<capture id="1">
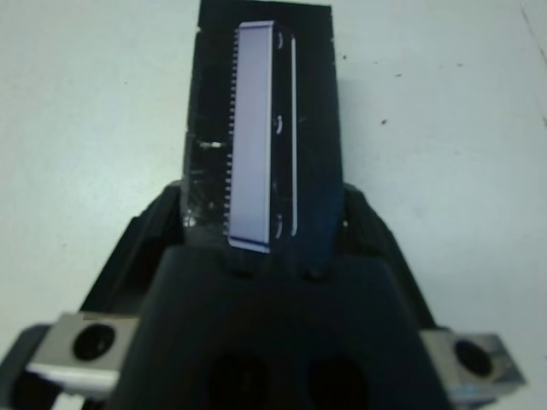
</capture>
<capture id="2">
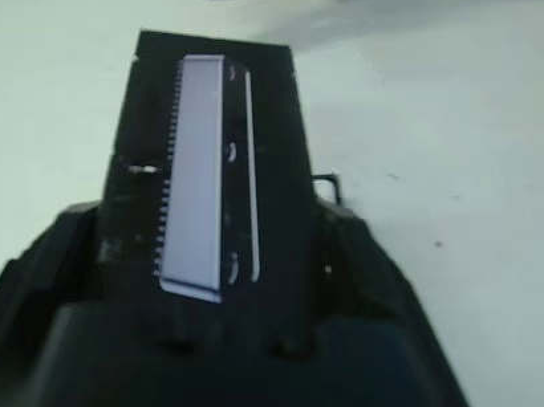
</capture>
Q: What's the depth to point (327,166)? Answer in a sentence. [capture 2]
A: The distance from the camera to point (327,166) comes out to 25.3 cm.
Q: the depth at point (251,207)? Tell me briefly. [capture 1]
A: Along the camera's viewing axis, point (251,207) is 8.5 cm out.
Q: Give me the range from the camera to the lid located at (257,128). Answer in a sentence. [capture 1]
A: Measured from the camera, the lid located at (257,128) is 9.1 cm away.
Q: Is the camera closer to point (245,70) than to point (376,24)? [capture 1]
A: Yes.
